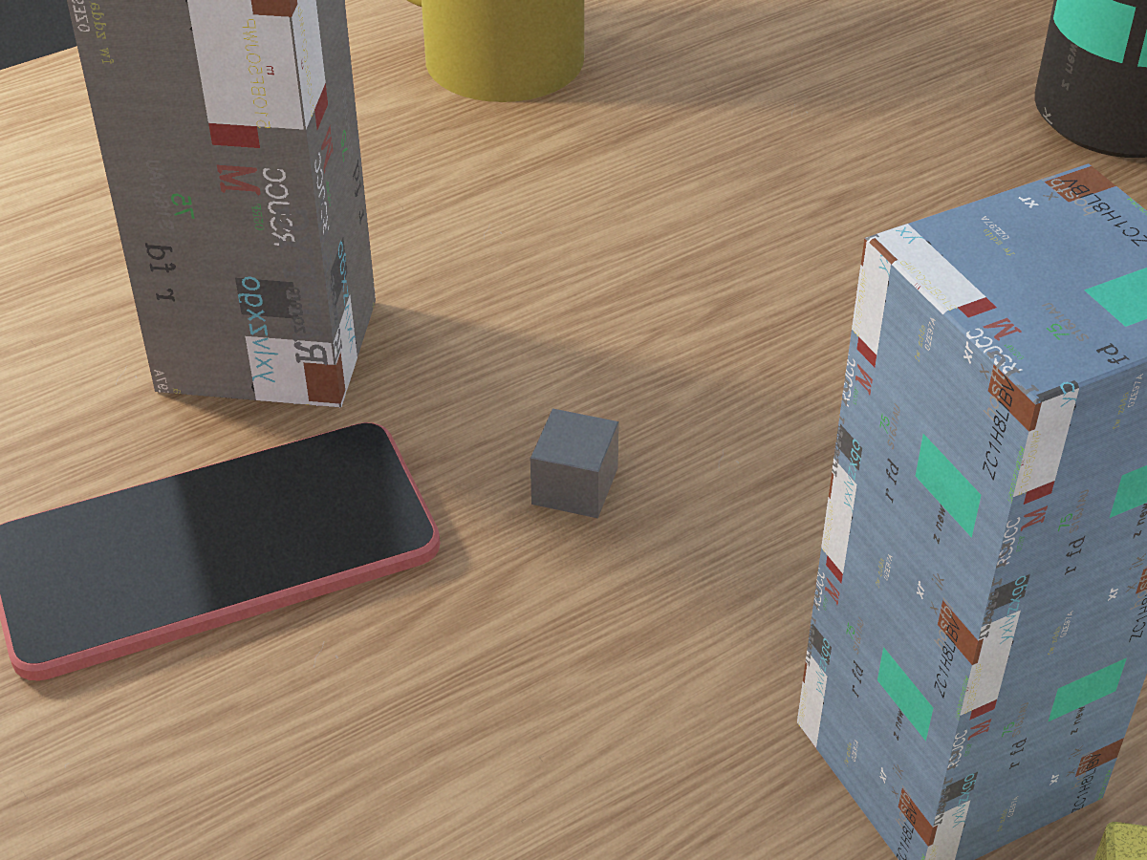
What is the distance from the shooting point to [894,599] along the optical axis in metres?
0.488

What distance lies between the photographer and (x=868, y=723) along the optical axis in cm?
52.8

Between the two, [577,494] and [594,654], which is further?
[577,494]

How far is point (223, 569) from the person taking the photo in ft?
2.022

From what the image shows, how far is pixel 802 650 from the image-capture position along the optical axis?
60.0cm

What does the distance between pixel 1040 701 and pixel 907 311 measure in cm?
13.0

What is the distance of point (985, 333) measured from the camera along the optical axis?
1.354 ft

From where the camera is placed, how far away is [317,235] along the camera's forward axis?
0.630 m

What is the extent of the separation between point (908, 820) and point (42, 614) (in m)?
0.296

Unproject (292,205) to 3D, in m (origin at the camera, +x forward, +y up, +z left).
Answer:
(0.622, 0.079, 0.099)

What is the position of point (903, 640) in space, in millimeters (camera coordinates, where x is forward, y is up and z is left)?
(490, -59, -92)

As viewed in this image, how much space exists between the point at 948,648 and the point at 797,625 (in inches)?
5.59

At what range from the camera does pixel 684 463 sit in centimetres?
66.6

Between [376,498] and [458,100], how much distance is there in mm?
274

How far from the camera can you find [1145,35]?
76.0 cm

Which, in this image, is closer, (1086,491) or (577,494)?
(1086,491)
